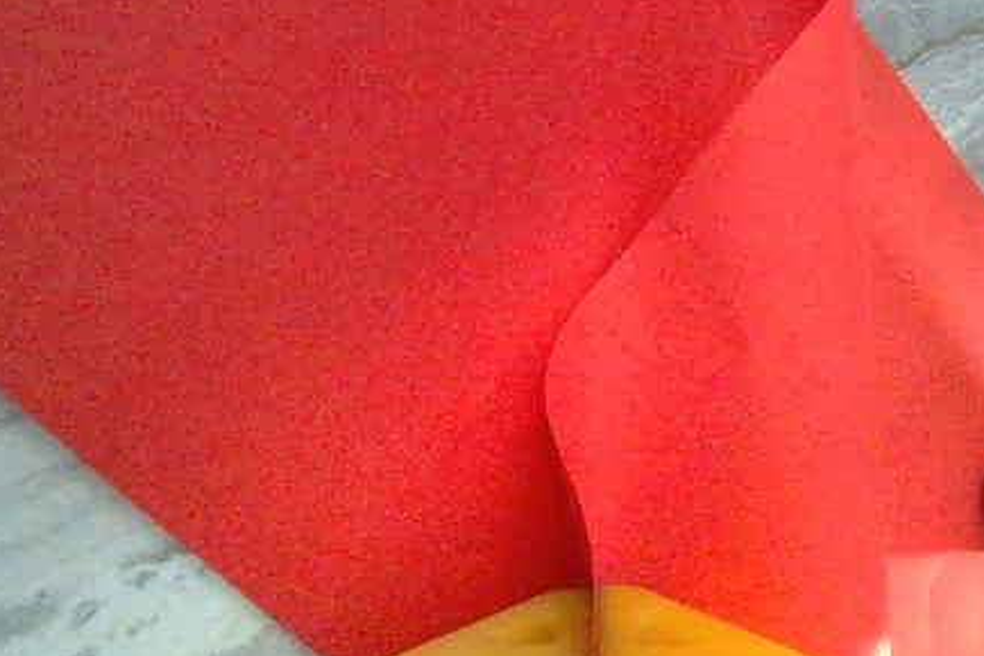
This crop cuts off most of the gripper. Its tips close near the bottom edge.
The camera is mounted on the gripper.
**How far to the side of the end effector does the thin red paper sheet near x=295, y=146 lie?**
Left 2.9 cm.

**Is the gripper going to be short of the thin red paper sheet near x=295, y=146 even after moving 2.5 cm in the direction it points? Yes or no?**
No.

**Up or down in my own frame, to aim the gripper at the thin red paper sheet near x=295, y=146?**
Up.

